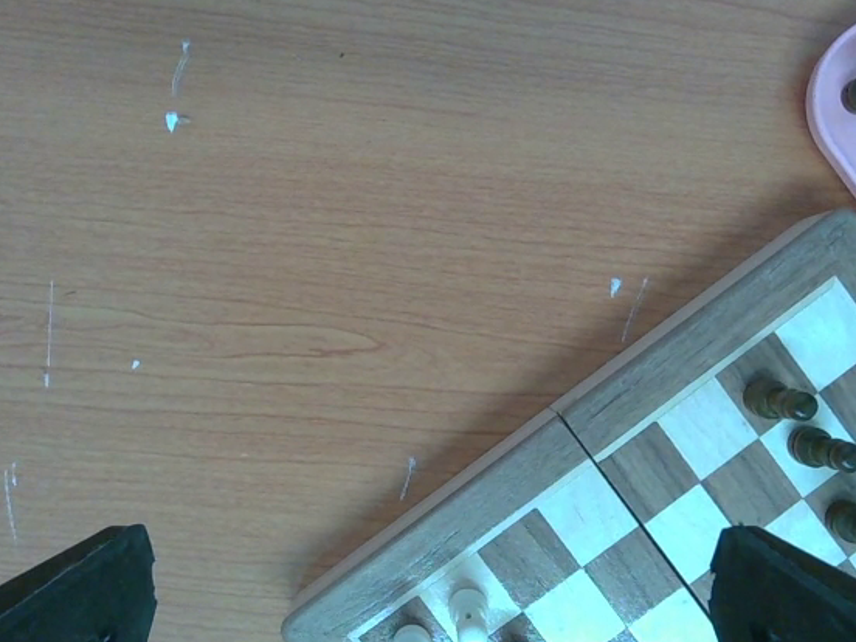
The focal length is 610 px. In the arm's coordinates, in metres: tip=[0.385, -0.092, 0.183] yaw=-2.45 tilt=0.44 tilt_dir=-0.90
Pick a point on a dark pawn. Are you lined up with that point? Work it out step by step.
Dark pawn: pixel (849, 520)
Where the gripper would land: (428, 425)
Gap right in the picture ~ 0.162 m
Gap up in the picture ~ -0.033 m
Picture right, in the arm's axes = (cos(yaw), sin(yaw)) = (cos(-2.45), sin(-2.45)) = (-0.770, -0.638)
Picture up, in the arm's axes = (-sin(yaw), cos(yaw)) = (0.638, -0.770)
Move = gap right * picture right + gap up * picture up = 0.162 * (-0.770, -0.638) + (-0.033) * (0.638, -0.770) = (-0.146, -0.078) m
Target = tip + move = (0.385, -0.092) + (-0.146, -0.078) = (0.239, -0.170) m
Length of the move = sqrt((-0.146)**2 + (-0.078)**2) = 0.166 m
Lined up (within 0.02 m)? 0.166 >= 0.02, so no
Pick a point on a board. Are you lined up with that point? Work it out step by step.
Board: pixel (586, 521)
Where the gripper would land: (428, 425)
Gap right in the picture ~ 0.062 m
Gap up in the picture ~ -0.035 m
Picture right, in the arm's axes = (cos(yaw), sin(yaw)) = (cos(-2.45), sin(-2.45)) = (-0.770, -0.638)
Picture up, in the arm's axes = (-sin(yaw), cos(yaw)) = (0.638, -0.770)
Move = gap right * picture right + gap up * picture up = 0.062 * (-0.770, -0.638) + (-0.035) * (0.638, -0.770) = (-0.070, -0.013) m
Target = tip + move = (0.385, -0.092) + (-0.070, -0.013) = (0.315, -0.105) m
Length of the move = sqrt((-0.070)**2 + (-0.013)**2) = 0.071 m
Lined up (within 0.02 m)? 0.071 >= 0.02, so no
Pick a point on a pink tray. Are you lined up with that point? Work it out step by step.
Pink tray: pixel (853, 141)
Where the gripper would land: (428, 425)
Gap right in the picture ~ 0.184 m
Gap up in the picture ~ 0.123 m
Picture right, in the arm's axes = (cos(yaw), sin(yaw)) = (cos(-2.45), sin(-2.45)) = (-0.770, -0.638)
Picture up, in the arm's axes = (-sin(yaw), cos(yaw)) = (0.638, -0.770)
Move = gap right * picture right + gap up * picture up = 0.184 * (-0.770, -0.638) + 0.123 * (0.638, -0.770) = (-0.063, -0.212) m
Target = tip + move = (0.385, -0.092) + (-0.063, -0.212) = (0.322, -0.304) m
Length of the move = sqrt((-0.063)**2 + (-0.212)**2) = 0.221 m
Lined up (within 0.02 m)? 0.221 >= 0.02, so no
